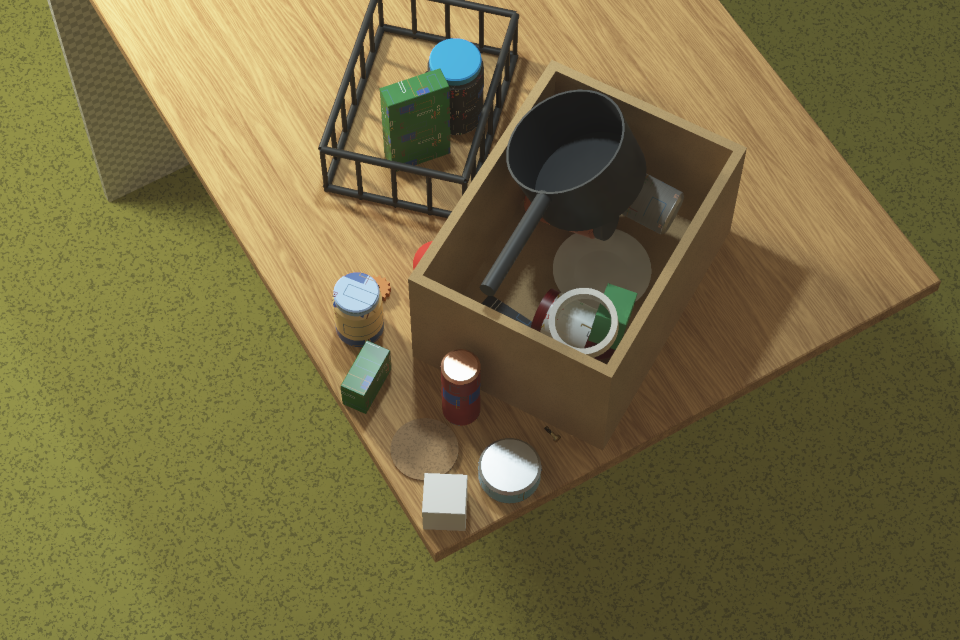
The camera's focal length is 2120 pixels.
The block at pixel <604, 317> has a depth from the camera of 2.85 m.
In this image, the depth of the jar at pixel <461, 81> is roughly 3.03 m.
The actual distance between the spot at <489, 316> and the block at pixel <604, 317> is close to 0.18 m.
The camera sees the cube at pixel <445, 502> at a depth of 2.81 m.
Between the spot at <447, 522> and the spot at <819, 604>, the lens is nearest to the spot at <447, 522>.
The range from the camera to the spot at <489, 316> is 2.76 m.
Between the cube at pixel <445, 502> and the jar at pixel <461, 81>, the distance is 0.62 m.
